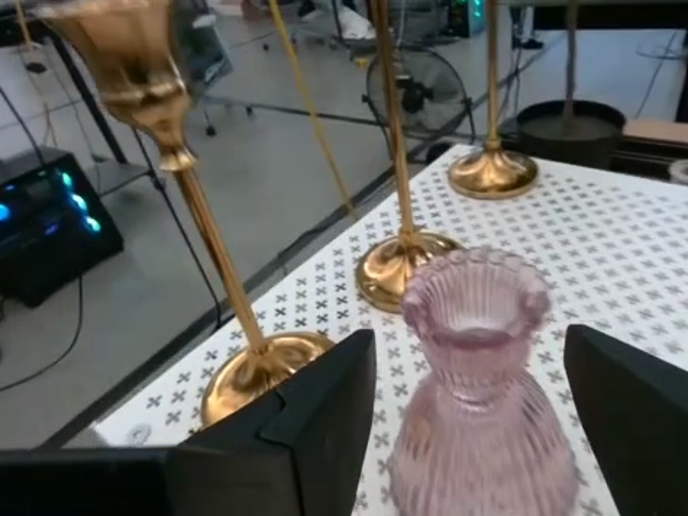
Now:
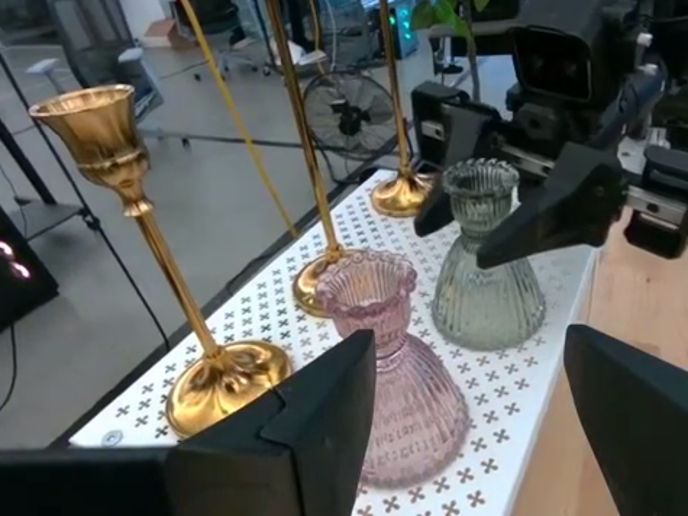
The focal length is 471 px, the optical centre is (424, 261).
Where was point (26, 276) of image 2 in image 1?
[96, 230]
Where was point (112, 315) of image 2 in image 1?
[170, 274]
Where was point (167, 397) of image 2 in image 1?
[204, 392]
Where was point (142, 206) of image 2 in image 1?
[183, 158]
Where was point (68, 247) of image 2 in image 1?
[136, 205]
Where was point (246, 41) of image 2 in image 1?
[315, 13]
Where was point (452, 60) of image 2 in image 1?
[533, 34]
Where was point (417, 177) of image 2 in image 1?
[505, 154]
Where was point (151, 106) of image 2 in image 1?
[221, 73]
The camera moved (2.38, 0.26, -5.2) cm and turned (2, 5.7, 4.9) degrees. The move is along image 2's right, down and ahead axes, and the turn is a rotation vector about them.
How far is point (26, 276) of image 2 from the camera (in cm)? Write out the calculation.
In image 1: (96, 230)
Lens distortion: small
With the camera's turn undone = (96, 230) rotated by (-2, -5.7, -4.9) degrees = (20, 277)
Parallax in x = 20 - 26 = -6 px, too small to triangulate
Depth ≈ 198.5 cm
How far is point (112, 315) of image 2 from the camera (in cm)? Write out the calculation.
In image 1: (170, 274)
Lens distortion: small
With the camera's turn undone = (170, 274) rotated by (-2, -5.7, -4.9) degrees = (108, 317)
Parallax in x = 108 - 112 = -4 px, too small to triangulate
Depth ≈ 191.1 cm
